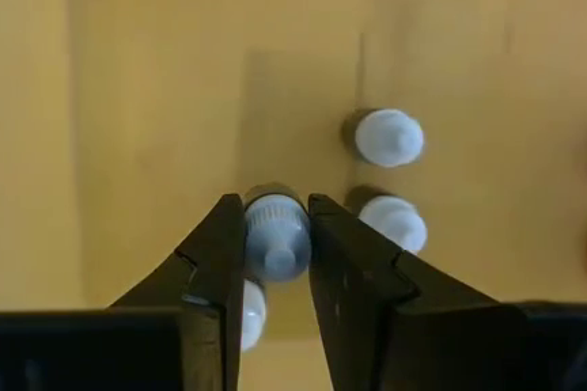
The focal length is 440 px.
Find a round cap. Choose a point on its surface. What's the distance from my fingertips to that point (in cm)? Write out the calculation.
Where the fingertips would meet: at (283, 218), depth: about 10.9 cm
Round cap: at (389, 135), depth: about 12.6 cm
Forward = object depth - fingertip depth = 12.6 - 10.9 = 1.7 cm
Right of the fingertips: about 3.2 cm
Down from the fingertips: about -2.1 cm
Straight-line distance = sqrt(forward^2 + right^2 + down^2) = sqrt(1.7^2 + 3.2^2 + (-2.1)^2) = 4.2 cm
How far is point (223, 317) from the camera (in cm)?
5.6
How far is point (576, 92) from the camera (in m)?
0.167
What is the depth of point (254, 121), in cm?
17.0
